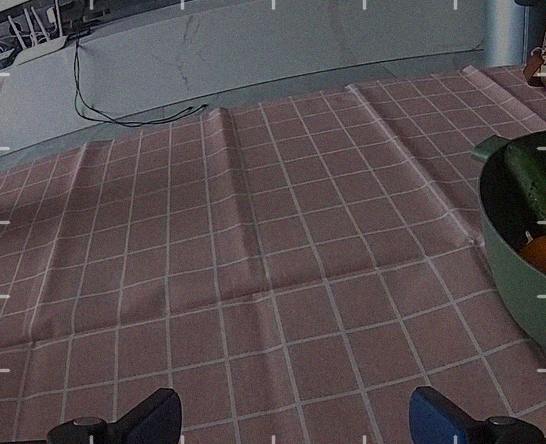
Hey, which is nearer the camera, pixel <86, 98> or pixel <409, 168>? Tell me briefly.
That's pixel <409, 168>.
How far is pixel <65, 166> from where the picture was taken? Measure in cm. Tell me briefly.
Pixel <65, 166> sits about 59 cm away.
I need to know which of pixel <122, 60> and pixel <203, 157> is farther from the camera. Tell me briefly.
That would be pixel <122, 60>.
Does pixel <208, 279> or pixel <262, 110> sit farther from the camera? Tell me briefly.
It would be pixel <262, 110>.
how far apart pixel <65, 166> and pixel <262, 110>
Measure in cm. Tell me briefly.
Just about 25 cm.
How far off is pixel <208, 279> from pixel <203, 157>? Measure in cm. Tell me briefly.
19 cm or so.
